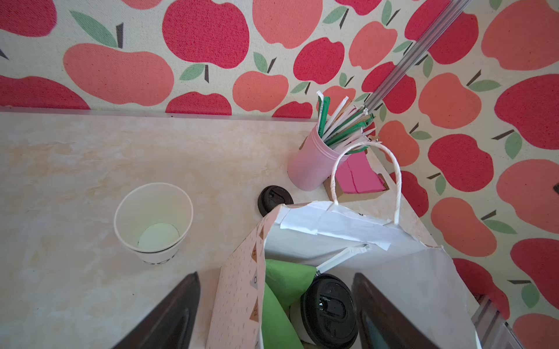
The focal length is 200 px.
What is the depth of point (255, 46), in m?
0.46
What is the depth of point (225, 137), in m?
0.54
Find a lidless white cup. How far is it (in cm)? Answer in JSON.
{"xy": [153, 220], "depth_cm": 32.9}
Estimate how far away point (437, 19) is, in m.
0.64
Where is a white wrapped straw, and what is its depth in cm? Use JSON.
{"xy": [341, 257], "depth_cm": 27.3}
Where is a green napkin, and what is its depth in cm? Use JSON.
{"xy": [284, 281], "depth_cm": 26.6}
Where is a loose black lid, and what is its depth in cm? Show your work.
Pixel: (273, 199)
Endpoints: (257, 204), (288, 191)
Span in pixels = sqrt((288 - 257)**2 + (204 - 191)**2) = 34 px
Physical span ~ 8.2 cm
Depth = focal length * physical span / span in pixels = 200 * 8.2 / 34 = 48.2 cm
